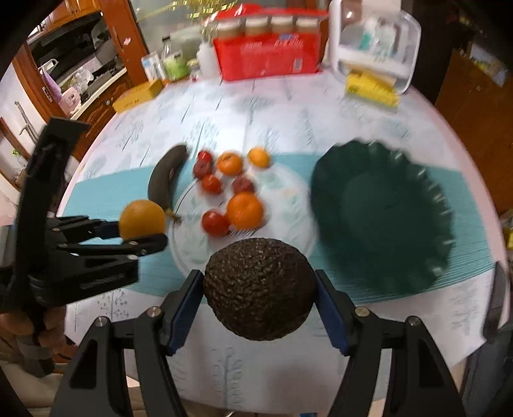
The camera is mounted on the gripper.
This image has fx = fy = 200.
<question>Quick one: the tomato near (214, 223) or the dark avocado near (260, 285), which is farther out from the camera?</question>
<answer>The tomato is more distant.</answer>
<question>Looking at this photo, what's the depth of the dark green scalloped dish?</question>
<answer>8.8 inches from the camera.</answer>
<question>Not the length, the width: how wide is the tomato near (214, 223)?</question>
<answer>About 1.4 inches.</answer>
<question>need distance the dark avocado near (260, 285) to the dark green scalloped dish near (383, 217)</question>
<answer>Close to 8.7 inches.</answer>
